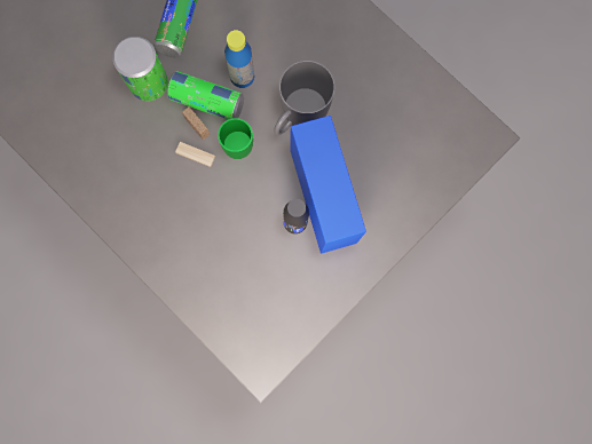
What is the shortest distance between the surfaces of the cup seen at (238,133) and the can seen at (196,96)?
Approximately 0.3 inches
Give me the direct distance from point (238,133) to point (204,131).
Approximately 2.7 inches
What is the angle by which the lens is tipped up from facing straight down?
Approximately 11°
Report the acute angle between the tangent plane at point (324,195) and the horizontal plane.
Approximately 0°
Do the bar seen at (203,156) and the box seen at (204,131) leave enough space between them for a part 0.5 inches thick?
Yep
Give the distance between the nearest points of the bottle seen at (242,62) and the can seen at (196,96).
Approximately 0.8 inches
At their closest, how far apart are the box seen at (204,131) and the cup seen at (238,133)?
Approximately 1.0 inches
